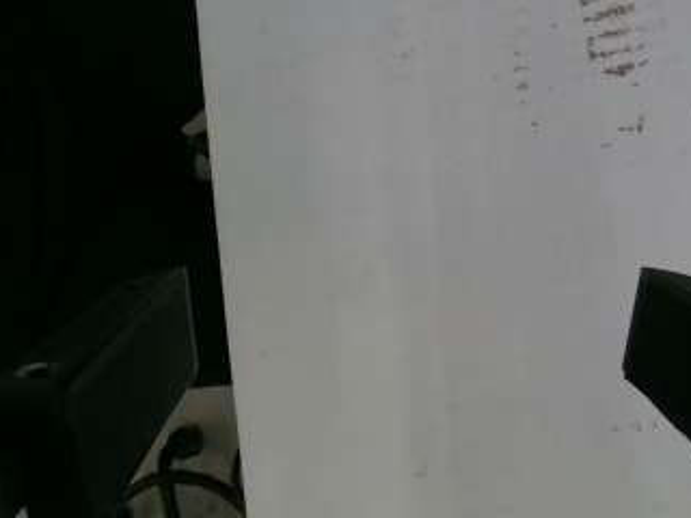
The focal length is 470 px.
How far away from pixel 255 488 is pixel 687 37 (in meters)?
0.35

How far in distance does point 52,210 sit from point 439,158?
302 mm

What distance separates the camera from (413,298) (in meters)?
0.26

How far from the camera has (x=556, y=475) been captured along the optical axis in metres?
0.24

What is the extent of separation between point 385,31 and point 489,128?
8.3 cm

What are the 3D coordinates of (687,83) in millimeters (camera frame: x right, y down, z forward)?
(189, -97, 248)

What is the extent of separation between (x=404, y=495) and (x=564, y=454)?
0.290ft

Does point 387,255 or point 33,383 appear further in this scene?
point 387,255

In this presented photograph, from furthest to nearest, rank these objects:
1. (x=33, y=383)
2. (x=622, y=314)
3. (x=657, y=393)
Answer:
(x=622, y=314)
(x=657, y=393)
(x=33, y=383)

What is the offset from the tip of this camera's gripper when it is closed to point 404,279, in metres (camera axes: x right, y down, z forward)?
(0.019, 0.005, 0.149)

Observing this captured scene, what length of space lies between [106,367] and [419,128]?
230 mm

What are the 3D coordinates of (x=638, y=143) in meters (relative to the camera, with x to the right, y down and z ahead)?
(0.161, -0.064, 0.250)

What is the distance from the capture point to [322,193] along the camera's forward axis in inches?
10.61

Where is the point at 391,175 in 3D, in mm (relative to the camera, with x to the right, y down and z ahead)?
(27, -47, 265)

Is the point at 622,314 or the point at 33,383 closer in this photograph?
the point at 33,383

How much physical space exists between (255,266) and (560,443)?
19.3 centimetres

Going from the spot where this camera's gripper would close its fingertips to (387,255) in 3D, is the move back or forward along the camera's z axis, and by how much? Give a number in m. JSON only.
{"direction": "forward", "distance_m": 0.151}

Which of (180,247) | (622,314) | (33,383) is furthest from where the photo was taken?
(180,247)

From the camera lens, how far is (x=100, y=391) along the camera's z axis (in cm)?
6.6

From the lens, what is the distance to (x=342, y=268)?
0.27 m

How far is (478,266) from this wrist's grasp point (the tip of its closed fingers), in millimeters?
156

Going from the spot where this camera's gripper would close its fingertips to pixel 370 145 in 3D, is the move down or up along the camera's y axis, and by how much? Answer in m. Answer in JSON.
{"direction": "up", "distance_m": 0.071}

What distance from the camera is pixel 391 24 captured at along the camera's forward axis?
27.1 centimetres

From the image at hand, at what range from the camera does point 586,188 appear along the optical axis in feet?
0.83

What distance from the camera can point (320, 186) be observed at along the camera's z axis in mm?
270

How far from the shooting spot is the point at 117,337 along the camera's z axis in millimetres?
70
